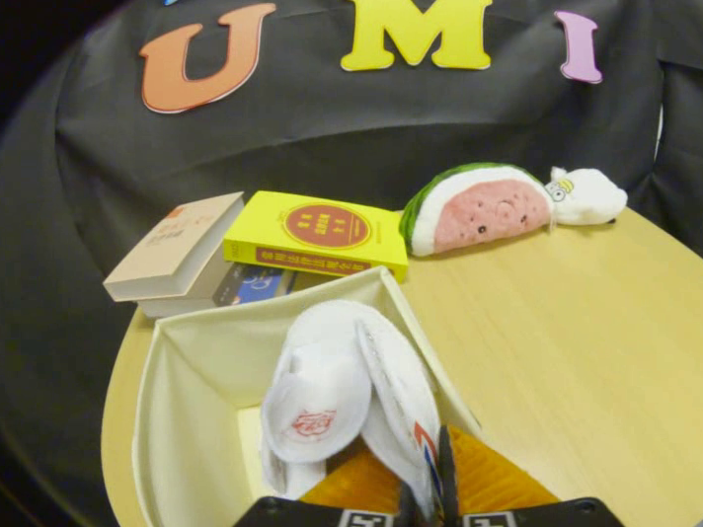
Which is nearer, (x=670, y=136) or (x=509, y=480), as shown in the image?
(x=509, y=480)

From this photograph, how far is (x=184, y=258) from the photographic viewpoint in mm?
409

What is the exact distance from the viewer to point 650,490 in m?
0.11

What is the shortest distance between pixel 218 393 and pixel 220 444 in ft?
0.21

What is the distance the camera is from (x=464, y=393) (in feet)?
0.95

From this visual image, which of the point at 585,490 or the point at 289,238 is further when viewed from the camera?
the point at 289,238

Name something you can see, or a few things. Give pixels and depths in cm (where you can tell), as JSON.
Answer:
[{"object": "worktop", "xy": [609, 363], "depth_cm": 26.7}, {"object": "open storage box", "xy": [180, 422]}]

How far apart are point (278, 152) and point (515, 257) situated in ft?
1.82

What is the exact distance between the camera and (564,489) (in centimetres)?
16.3

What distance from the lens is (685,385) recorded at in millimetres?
192

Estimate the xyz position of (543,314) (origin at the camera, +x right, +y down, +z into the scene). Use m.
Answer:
(0.253, 0.077, 0.364)

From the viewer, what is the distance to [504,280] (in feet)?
1.45

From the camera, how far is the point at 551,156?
732 mm

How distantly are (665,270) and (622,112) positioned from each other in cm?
71.5

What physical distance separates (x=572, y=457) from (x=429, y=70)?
0.84 meters

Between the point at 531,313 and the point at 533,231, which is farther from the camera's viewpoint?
the point at 533,231

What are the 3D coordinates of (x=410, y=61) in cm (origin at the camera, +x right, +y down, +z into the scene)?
(8.7, -53.2, 57.6)

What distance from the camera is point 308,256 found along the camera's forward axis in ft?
1.46
